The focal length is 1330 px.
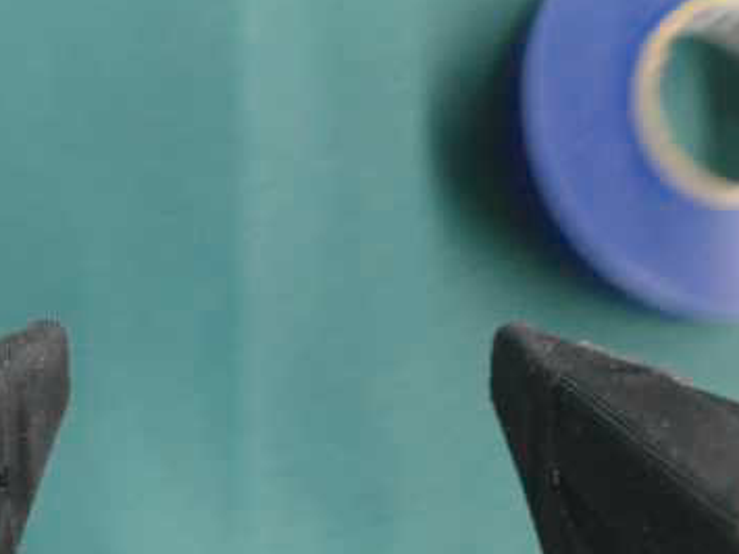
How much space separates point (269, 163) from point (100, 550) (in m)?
0.073

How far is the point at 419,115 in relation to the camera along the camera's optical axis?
24.2 cm

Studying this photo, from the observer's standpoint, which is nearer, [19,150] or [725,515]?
[725,515]

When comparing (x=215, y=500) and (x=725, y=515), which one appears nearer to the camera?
(x=725, y=515)

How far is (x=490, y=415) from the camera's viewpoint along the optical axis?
0.239 meters

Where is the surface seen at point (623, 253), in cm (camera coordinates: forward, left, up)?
(22.8, -4.2, 0.4)

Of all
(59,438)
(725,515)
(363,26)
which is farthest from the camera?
(363,26)

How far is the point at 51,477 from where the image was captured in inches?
8.65

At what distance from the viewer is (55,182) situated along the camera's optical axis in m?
0.226

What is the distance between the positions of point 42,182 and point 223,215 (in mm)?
32

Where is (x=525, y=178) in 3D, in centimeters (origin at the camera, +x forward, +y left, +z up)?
(23.5, -2.7, 1.7)

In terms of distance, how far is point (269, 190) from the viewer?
234 millimetres

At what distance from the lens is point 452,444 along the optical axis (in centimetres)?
23.6

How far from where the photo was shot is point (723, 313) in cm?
23.0

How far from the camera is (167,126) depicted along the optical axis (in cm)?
23.1

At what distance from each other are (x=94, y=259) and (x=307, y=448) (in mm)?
49

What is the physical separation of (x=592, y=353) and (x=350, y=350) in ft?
0.290

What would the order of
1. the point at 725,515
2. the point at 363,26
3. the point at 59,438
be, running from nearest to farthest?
1. the point at 725,515
2. the point at 59,438
3. the point at 363,26

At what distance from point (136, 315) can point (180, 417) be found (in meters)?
0.019

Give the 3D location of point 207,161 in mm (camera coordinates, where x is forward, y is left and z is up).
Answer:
(232, 28, 20)

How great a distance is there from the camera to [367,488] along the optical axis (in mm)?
232

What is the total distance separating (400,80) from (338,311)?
0.143 feet
